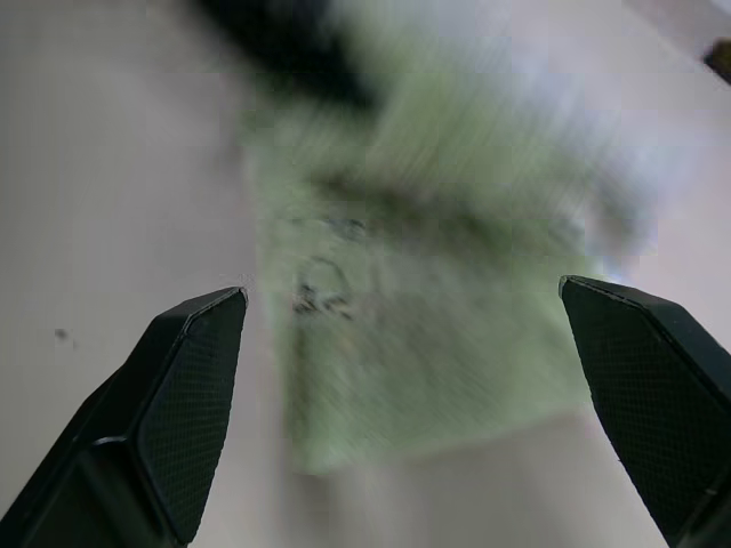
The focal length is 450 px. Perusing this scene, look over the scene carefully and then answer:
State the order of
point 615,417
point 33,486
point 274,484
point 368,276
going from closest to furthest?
1. point 33,486
2. point 615,417
3. point 274,484
4. point 368,276

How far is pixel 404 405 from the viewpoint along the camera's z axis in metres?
0.147

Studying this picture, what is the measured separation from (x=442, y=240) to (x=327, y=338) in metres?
0.072

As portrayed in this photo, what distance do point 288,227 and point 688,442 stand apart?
14.7cm

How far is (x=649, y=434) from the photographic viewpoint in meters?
0.072

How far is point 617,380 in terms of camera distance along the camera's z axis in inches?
3.20

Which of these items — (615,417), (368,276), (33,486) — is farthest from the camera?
(368,276)

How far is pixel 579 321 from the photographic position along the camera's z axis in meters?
0.097

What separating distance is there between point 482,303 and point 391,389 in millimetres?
57

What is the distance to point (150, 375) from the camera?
0.063 metres

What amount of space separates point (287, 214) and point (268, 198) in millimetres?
12

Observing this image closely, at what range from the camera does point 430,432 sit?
0.470ft

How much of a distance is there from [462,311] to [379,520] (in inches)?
3.22

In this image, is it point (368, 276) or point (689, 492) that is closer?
point (689, 492)

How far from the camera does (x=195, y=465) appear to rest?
7.1 cm

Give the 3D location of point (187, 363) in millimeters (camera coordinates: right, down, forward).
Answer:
(-27, 14, 70)

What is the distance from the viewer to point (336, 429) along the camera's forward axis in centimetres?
13.8

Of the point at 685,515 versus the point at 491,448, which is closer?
the point at 685,515

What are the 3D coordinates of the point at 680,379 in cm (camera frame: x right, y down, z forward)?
(4.6, 1.5, 6.4)

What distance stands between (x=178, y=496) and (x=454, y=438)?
98mm

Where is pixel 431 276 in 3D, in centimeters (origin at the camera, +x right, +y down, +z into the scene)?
(2.9, 0.1, 18.3)

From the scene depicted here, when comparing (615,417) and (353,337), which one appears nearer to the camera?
(615,417)

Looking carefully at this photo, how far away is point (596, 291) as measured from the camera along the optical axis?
0.293 feet
